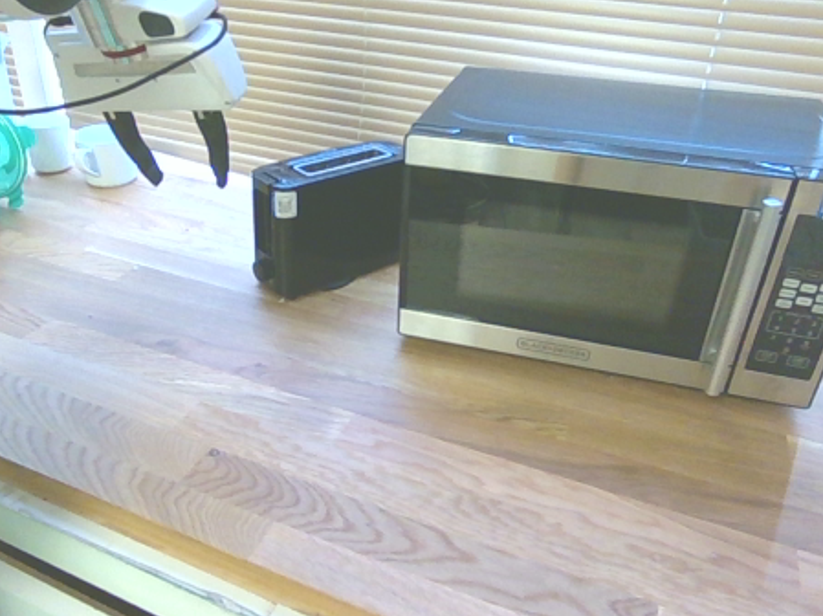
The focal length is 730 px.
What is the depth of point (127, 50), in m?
0.664
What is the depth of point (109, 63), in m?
0.699
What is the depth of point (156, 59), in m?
0.679
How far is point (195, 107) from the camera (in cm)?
70.9
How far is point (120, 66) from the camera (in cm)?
69.8
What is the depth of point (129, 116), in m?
0.750
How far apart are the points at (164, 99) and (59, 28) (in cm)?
12.2
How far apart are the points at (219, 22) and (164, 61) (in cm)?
6.4
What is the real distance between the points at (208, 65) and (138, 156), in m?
0.171
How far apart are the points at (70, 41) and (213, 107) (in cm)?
14.7
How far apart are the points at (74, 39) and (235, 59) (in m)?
0.159
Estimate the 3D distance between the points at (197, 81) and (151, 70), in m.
0.048
